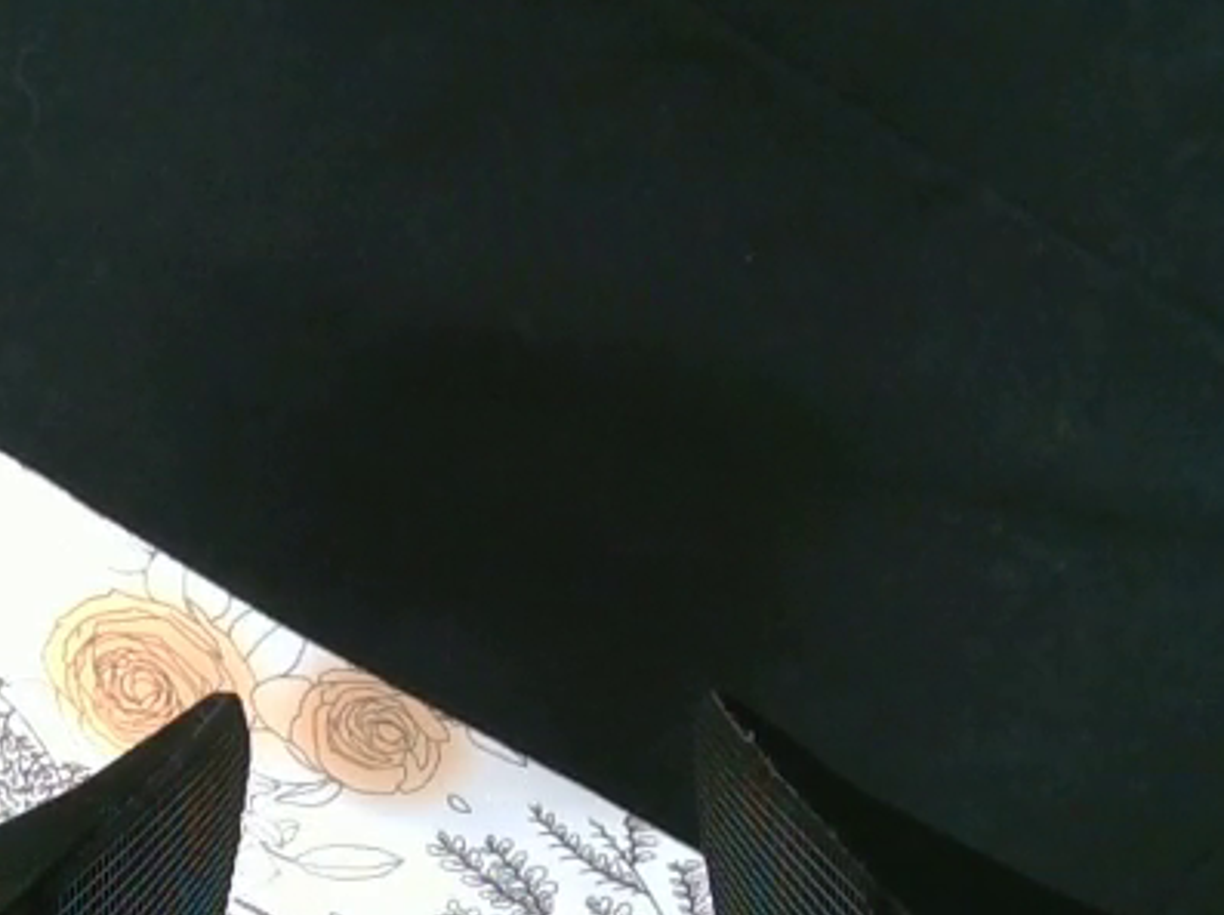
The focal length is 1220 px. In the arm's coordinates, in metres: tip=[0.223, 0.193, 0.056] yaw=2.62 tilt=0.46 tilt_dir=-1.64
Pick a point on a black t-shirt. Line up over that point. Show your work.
Black t-shirt: pixel (858, 272)
Going straight down, the gripper lands at: (529, 569)
Offset right in the picture ≈ 0.042 m
Offset up in the picture ≈ 0.047 m
Picture right, in the arm's axes = (cos(yaw), sin(yaw)) = (cos(2.62), sin(2.62)) = (-0.867, 0.498)
Picture up, in the arm's axes = (-sin(yaw), cos(yaw)) = (-0.498, -0.867)
Move = offset right * picture right + offset up * picture up = 0.042 * (-0.867, 0.498) + 0.047 * (-0.498, -0.867) = (-0.060, -0.020) m
New position = tip + move = (0.223, 0.193) + (-0.060, -0.020) = (0.163, 0.173) m
Distance to move = sqrt((-0.060)^2 + (-0.020)^2) = 0.063 m
Lined up to begin with (within 0.02 m)? 0.063 >= 0.02, so no
